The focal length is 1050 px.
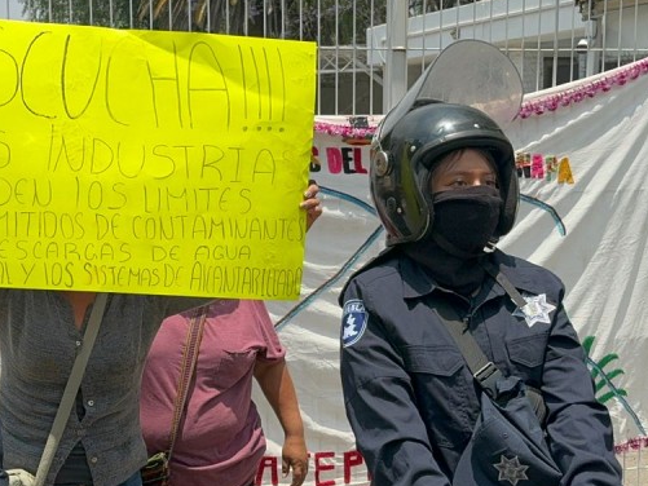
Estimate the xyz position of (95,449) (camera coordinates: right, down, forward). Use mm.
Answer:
(-537, 485, 2445)

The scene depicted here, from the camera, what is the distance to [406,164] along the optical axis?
8.19ft

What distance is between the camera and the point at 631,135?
4.69 metres

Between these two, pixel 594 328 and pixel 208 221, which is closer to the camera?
pixel 208 221

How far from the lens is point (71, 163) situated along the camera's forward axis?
2393 mm

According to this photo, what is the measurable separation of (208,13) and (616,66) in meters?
1.95

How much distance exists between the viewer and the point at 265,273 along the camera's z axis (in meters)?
2.55

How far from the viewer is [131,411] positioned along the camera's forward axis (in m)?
2.58

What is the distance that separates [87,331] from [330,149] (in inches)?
74.3

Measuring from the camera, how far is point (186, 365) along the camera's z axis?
10.2 ft

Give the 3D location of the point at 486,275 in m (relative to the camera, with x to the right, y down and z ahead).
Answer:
(0.38, 0.08, 2.50)

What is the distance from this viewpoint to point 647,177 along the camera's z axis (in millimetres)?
4731

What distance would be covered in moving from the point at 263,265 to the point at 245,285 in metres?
0.06

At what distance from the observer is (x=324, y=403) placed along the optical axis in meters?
4.24

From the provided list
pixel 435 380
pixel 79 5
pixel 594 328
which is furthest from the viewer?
pixel 594 328

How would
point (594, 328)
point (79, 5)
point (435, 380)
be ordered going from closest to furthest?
point (435, 380) < point (79, 5) < point (594, 328)

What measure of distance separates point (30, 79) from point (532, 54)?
276 centimetres

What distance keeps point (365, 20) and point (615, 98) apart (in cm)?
117

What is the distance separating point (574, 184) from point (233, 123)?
2.46 meters

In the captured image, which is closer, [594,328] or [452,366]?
[452,366]

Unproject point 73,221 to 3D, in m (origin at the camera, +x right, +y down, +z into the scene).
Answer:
(-0.57, -0.05, 2.38)

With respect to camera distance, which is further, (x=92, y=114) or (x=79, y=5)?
(x=79, y=5)

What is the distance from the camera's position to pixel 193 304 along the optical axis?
2637mm
